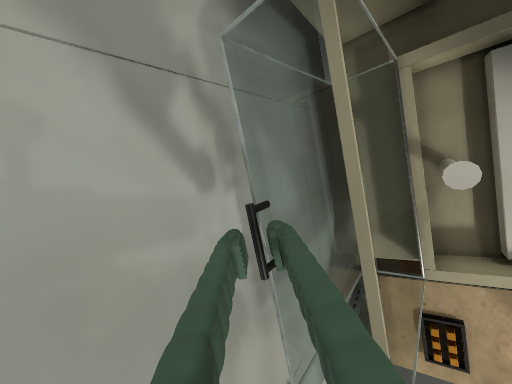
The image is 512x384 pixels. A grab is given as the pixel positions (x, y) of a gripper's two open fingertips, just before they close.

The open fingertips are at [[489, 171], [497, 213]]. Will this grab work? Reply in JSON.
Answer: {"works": false, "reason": "finger_hits_object"}

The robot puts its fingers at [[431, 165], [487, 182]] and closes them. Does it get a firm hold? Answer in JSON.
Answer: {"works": true}

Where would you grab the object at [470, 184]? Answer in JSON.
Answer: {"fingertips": [[439, 186], [479, 158]]}

